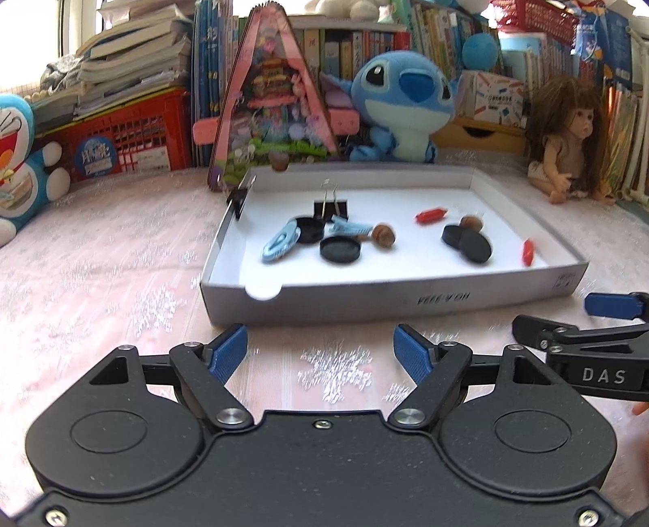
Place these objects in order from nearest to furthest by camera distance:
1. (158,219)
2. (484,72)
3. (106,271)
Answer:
(106,271) → (158,219) → (484,72)

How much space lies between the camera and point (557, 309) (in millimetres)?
186

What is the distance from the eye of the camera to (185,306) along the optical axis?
0.19 meters

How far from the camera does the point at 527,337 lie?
0.493 feet

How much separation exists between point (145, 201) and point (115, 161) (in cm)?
16.9

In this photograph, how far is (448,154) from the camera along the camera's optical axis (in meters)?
0.46

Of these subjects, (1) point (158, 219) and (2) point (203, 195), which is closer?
(1) point (158, 219)

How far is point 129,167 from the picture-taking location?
42.1 centimetres

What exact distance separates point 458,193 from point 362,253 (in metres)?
0.20

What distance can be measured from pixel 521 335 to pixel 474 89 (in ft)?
1.51

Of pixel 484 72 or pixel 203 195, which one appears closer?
pixel 203 195

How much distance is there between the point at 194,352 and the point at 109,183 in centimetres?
45.9

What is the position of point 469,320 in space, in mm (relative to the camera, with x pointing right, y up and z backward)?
(99, -44, -183)

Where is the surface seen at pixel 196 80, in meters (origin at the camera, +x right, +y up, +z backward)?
(-0.196, 0.273, -0.386)

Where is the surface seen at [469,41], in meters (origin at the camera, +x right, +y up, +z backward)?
(0.265, 0.384, -0.394)

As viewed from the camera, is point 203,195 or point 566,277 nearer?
point 566,277

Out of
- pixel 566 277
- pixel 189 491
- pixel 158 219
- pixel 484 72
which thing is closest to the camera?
pixel 189 491

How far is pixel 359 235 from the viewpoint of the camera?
10.43 inches

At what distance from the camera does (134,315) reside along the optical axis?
0.601 feet

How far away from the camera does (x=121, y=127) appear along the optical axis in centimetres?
38.5

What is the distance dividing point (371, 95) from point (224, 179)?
0.22 m

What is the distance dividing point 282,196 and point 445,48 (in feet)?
1.41

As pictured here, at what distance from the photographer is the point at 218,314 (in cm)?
17.2
